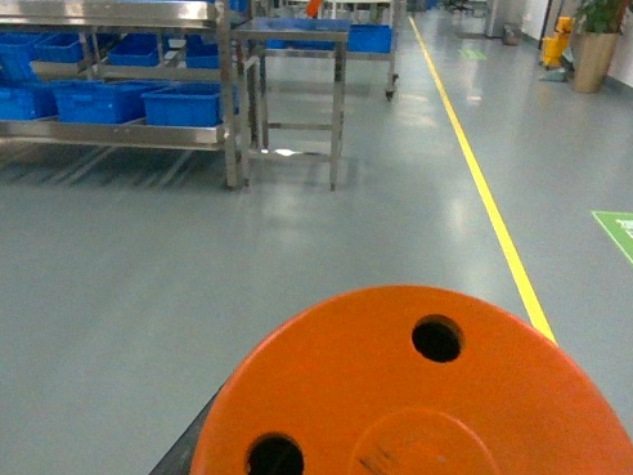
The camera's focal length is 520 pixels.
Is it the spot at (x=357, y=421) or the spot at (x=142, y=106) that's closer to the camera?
spot at (x=357, y=421)
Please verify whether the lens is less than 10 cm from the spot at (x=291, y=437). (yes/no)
Yes.
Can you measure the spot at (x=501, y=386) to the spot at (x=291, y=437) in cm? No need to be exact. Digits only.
3
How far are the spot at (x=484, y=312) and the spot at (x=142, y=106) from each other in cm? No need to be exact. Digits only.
296
